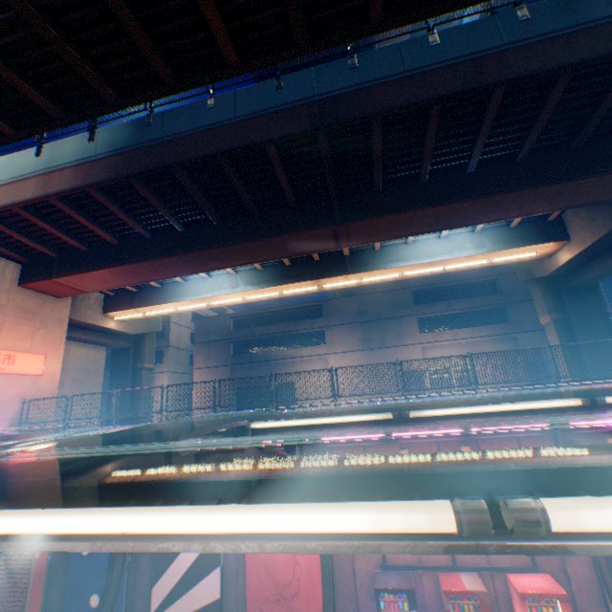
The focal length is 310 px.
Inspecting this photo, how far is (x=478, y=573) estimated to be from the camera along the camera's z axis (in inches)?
358

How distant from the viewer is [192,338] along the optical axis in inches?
1713

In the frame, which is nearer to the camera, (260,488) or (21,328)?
(260,488)

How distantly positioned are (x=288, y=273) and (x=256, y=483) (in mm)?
17325

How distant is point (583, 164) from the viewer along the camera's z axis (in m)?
10.9

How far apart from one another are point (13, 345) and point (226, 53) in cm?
1637

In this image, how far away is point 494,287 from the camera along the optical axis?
31.5 m

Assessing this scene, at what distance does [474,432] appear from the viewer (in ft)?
30.3

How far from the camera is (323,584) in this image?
8594 millimetres

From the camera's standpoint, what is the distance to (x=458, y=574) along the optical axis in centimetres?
891

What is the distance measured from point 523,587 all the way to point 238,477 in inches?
449

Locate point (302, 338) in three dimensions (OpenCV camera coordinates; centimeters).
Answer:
(-38, 375, 3475)

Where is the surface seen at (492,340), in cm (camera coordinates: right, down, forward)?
(1818, 339, 2975)

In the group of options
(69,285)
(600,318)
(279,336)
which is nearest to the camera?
(69,285)

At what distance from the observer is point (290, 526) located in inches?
37.2

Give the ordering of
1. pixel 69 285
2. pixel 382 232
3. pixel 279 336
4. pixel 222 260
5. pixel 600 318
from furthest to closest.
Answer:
pixel 279 336 → pixel 600 318 → pixel 69 285 → pixel 222 260 → pixel 382 232

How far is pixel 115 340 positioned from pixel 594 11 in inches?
1132

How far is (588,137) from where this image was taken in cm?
1110

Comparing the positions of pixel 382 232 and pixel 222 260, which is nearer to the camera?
pixel 382 232

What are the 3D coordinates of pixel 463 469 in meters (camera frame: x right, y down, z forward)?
(0.53, 0.56, 1.04)

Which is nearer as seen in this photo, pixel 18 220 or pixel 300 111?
pixel 300 111

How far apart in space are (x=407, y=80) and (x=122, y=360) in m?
25.7

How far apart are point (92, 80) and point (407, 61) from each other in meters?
8.94
